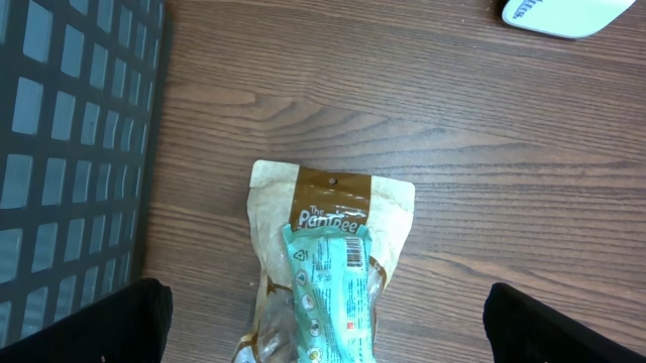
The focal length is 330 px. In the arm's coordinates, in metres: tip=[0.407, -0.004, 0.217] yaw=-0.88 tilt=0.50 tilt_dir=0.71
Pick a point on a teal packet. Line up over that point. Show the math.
Teal packet: at (328, 252)
Where the gripper would land: (324, 231)
Gap right in the picture ≈ 0.004 m
Gap up in the picture ≈ -0.017 m
Picture right, in the arm's axes = (cos(yaw), sin(yaw)) = (cos(-0.88), sin(-0.88)) = (0.637, -0.771)
Picture up, in the arm's axes = (-sin(yaw), cos(yaw)) = (0.771, 0.637)
Move = gap right × picture right + gap up × picture up = 0.004 × (0.637, -0.771) + (-0.017) × (0.771, 0.637) = (-0.011, -0.014) m
Target = tip + move = (0.407, -0.004) + (-0.011, -0.014) = (0.396, -0.018) m
Distance to move = √((-0.011)² + (-0.014)²) = 0.018 m
Lined up already (within 0.02 m)? 0.018 < 0.02, so yes
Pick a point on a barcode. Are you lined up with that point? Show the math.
Barcode: at (353, 241)
Where the gripper would land: (324, 231)
Gap right in the picture ≈ 0.026 m
Gap up in the picture ≈ -0.008 m
Picture right, in the arm's axes = (cos(yaw), sin(yaw)) = (cos(-0.88), sin(-0.88)) = (0.637, -0.771)
Picture up, in the arm's axes = (-sin(yaw), cos(yaw)) = (0.771, 0.637)
Move = gap right × picture right + gap up × picture up = 0.026 × (0.637, -0.771) + (-0.008) × (0.771, 0.637) = (0.010, -0.025) m
Target = tip + move = (0.407, -0.004) + (0.010, -0.025) = (0.417, -0.029) m
Distance to move = √(0.010² + (-0.025)²) = 0.027 m
Lined up (within 0.02 m)? 0.027 ≥ 0.02, so no
